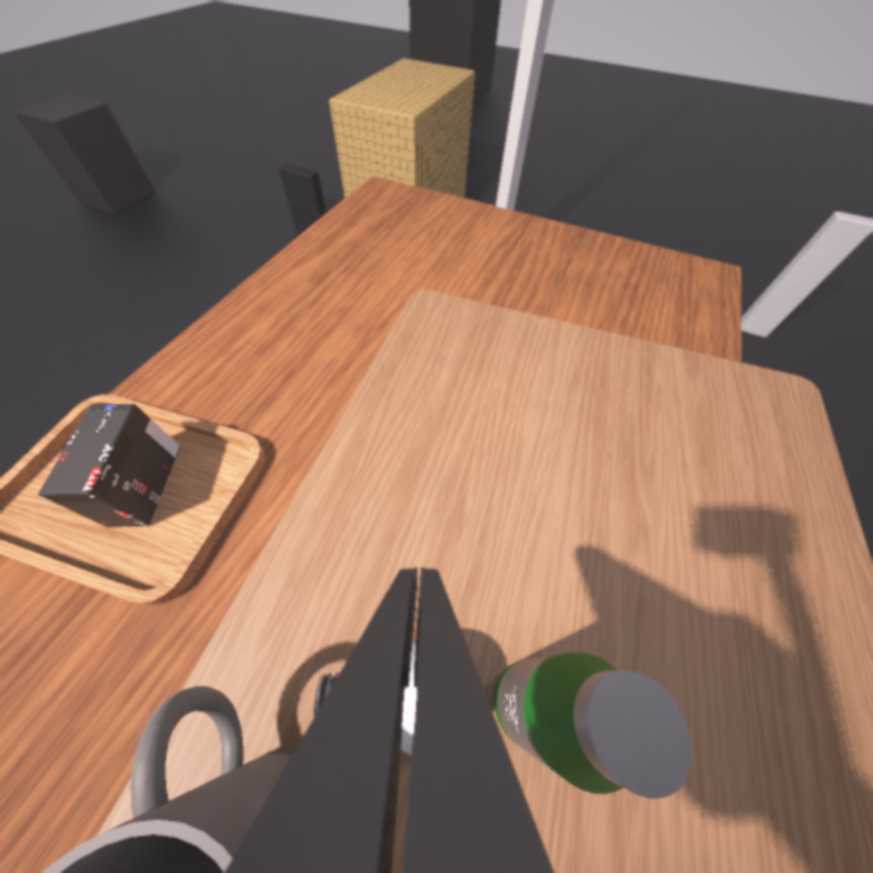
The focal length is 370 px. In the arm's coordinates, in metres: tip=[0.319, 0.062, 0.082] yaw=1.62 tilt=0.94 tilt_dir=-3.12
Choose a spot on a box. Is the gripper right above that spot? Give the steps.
Box: at (113, 466)
Where the gripper would land if it went straight down: (421, 627)
Offset right in the image: about -0.201 m
Offset up in the image: about 0.085 m
Image right, in the arm's axes = (cos(yaw), sin(yaw)) = (cos(1.62), sin(1.62)) = (-0.049, 0.999)
Image up, in the arm's axes = (-sin(yaw), cos(yaw)) = (-0.999, -0.049)
Move = offset right * image right + offset up * image up = -0.201 * (-0.049, 0.999) + 0.085 * (-0.999, -0.049) = (-0.075, -0.205) m
New position = tip + move = (0.319, 0.062) + (-0.075, -0.205) = (0.244, -0.143) m
Distance to move = sqrt((-0.075)^2 + (-0.205)^2) = 0.218 m
Lined up (within 0.02 m)? 0.218 >= 0.02, so no
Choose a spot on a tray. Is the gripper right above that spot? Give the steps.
Tray: at (131, 552)
Where the gripper would land if it went straight down: (421, 627)
Offset right in the image: about -0.205 m
Offset up in the image: about 0.045 m
Image right, in the arm's axes = (cos(yaw), sin(yaw)) = (cos(1.62), sin(1.62)) = (-0.049, 0.999)
Image up, in the arm's axes = (-sin(yaw), cos(yaw)) = (-0.999, -0.049)
Move = offset right * image right + offset up * image up = -0.205 * (-0.049, 0.999) + 0.045 * (-0.999, -0.049) = (-0.035, -0.207) m
New position = tip + move = (0.319, 0.062) + (-0.035, -0.207) = (0.284, -0.145) m
Distance to move = sqrt((-0.035)^2 + (-0.207)^2) = 0.210 m
Lined up (within 0.02 m)? 0.210 >= 0.02, so no
